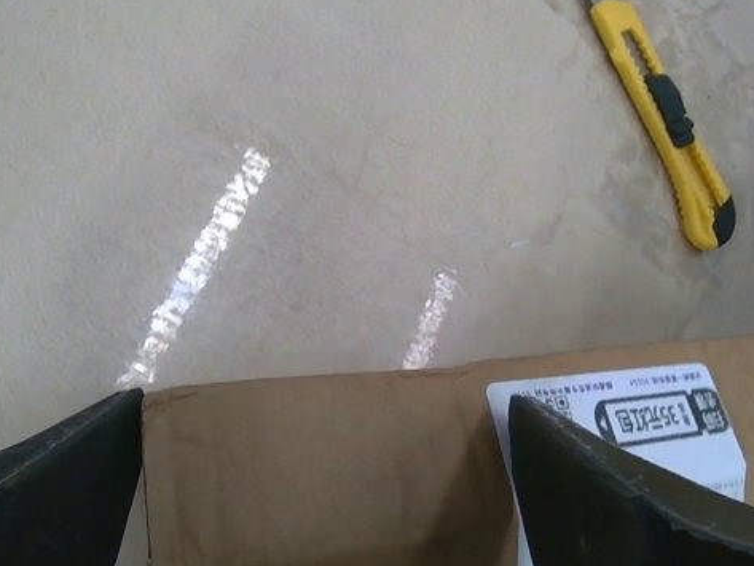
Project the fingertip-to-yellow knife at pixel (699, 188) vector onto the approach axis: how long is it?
153 millimeters

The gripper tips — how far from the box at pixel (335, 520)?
26 millimeters

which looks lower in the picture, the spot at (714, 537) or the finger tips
the spot at (714, 537)

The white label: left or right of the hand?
right

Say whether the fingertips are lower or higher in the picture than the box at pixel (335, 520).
higher

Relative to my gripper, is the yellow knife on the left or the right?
right

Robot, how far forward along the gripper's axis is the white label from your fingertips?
11 millimeters

